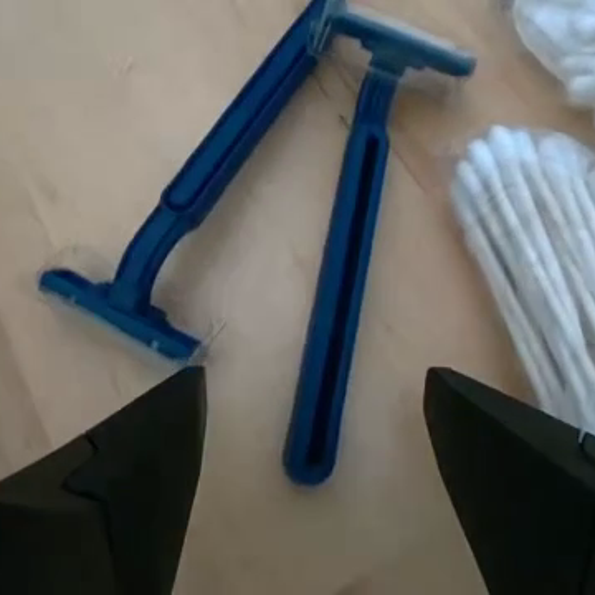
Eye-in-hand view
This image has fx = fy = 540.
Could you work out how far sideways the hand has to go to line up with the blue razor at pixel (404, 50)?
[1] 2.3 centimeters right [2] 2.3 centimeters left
1

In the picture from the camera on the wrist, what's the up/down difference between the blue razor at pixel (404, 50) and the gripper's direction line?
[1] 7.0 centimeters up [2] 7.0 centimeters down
1

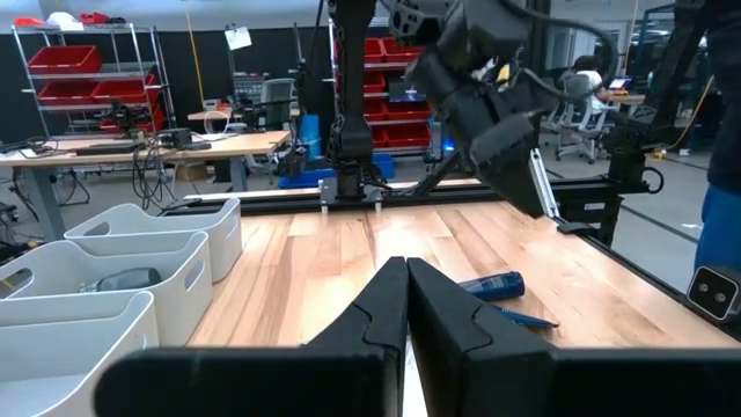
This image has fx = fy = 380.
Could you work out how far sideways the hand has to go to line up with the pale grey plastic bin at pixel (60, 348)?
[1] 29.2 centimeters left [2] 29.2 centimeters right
1

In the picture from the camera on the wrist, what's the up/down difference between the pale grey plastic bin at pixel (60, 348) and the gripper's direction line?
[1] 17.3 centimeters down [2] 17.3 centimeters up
1

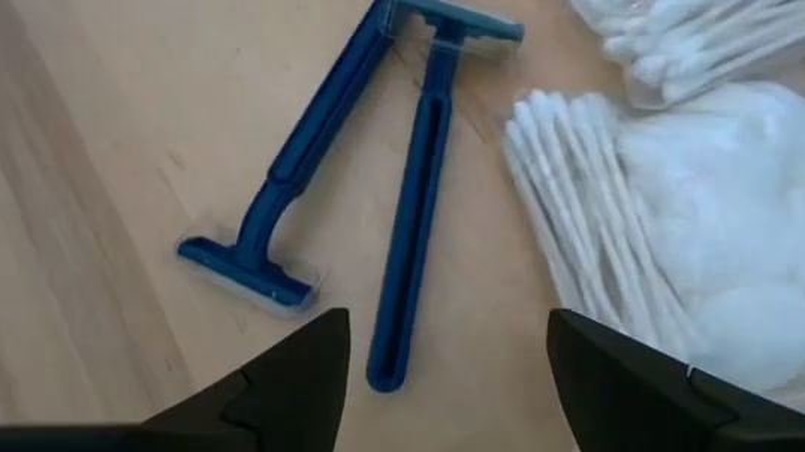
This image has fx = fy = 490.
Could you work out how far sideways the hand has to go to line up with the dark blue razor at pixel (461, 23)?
0.5 centimeters right

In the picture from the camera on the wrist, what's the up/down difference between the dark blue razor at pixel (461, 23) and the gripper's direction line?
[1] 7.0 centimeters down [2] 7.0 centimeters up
2

